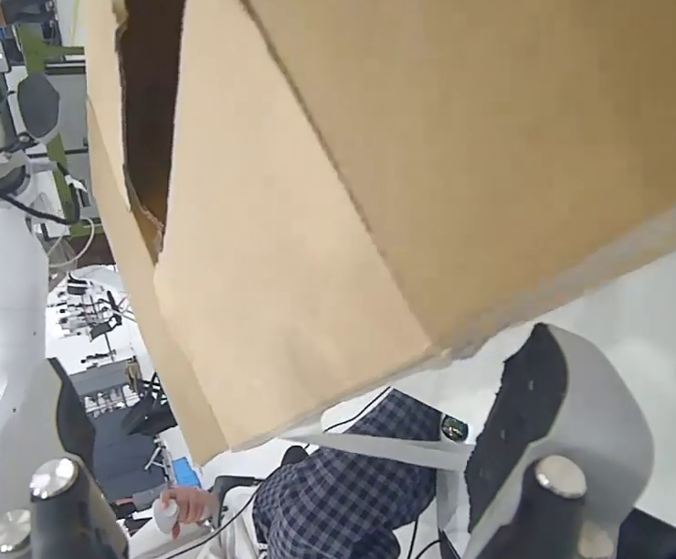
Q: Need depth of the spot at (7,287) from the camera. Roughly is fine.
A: 50 centimetres
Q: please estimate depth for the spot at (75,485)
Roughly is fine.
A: 7 centimetres
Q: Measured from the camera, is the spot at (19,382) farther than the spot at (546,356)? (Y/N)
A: Y
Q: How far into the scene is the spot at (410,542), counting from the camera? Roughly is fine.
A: 73 centimetres
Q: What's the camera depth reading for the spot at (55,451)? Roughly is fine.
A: 8 centimetres
